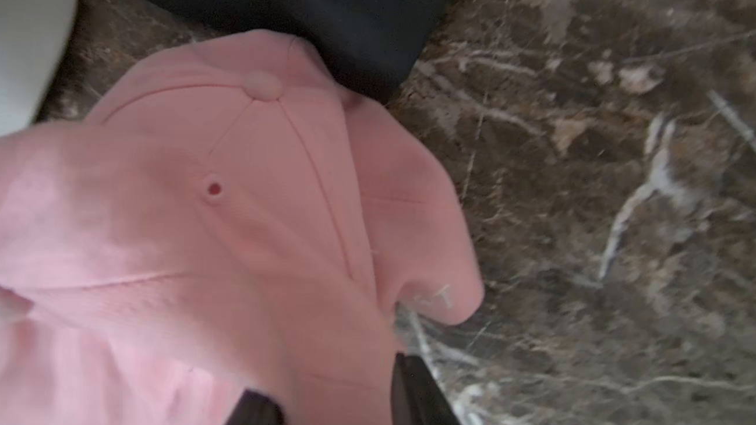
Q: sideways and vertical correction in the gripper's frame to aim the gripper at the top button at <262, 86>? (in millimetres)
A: left 30 mm and up 44 mm
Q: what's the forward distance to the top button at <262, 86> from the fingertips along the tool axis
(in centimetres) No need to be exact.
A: 8 cm
